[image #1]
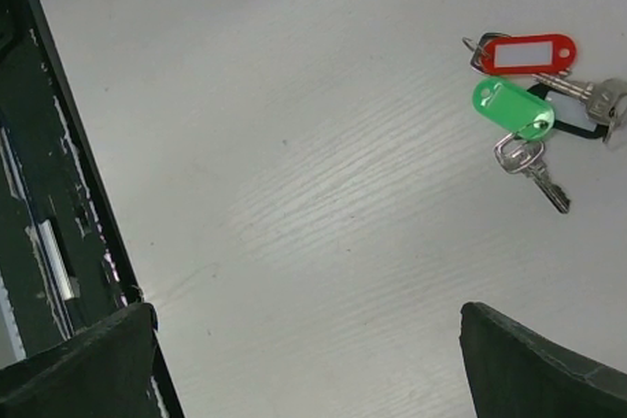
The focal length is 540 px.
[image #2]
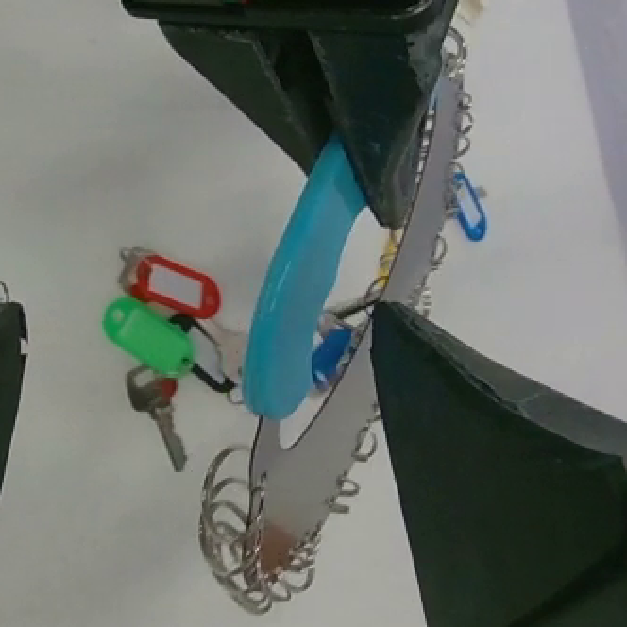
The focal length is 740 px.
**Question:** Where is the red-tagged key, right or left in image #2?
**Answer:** left

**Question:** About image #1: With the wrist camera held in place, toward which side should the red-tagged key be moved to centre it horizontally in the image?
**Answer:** left

